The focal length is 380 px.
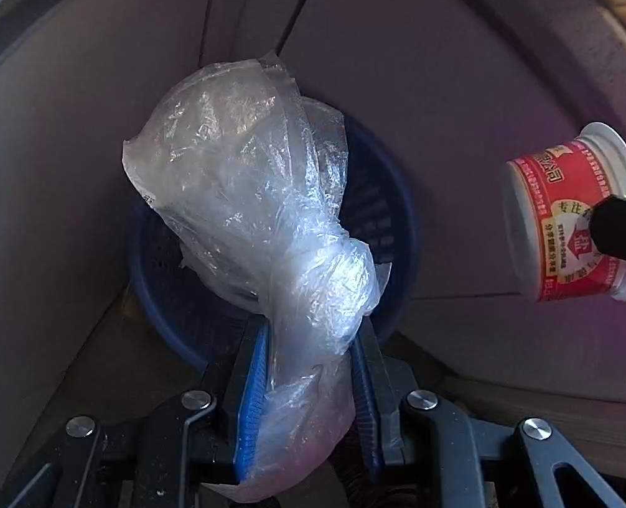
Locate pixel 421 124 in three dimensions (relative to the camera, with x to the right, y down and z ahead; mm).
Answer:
(87, -103, 287)

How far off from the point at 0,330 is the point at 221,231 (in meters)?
0.257

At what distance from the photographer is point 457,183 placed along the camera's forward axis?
12.65 inches

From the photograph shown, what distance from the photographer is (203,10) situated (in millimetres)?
216

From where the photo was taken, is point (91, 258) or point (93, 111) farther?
point (91, 258)

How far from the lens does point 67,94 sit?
0.152 m

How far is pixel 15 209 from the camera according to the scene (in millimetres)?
170

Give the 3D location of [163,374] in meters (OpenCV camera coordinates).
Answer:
(-0.305, 0.250, 0.722)

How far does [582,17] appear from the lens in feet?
0.390

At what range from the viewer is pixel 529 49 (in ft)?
0.564

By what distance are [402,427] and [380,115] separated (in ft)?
0.925

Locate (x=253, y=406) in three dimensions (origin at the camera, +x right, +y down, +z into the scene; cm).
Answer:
(-1.4, 3.7, 8.7)

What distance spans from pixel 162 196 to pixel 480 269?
38.1cm

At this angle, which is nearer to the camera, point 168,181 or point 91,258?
point 168,181

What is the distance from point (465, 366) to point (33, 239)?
0.832 m

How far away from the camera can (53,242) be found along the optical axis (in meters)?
0.251

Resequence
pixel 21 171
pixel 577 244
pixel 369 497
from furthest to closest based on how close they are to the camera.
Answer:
pixel 369 497, pixel 21 171, pixel 577 244

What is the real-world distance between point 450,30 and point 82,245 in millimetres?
355

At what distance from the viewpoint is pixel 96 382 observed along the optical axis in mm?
670

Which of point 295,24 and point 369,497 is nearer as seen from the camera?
point 295,24

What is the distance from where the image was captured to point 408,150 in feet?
1.070

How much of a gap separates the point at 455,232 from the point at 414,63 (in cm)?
20.3

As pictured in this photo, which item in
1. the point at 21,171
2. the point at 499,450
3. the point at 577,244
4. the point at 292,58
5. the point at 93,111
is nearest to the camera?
the point at 499,450
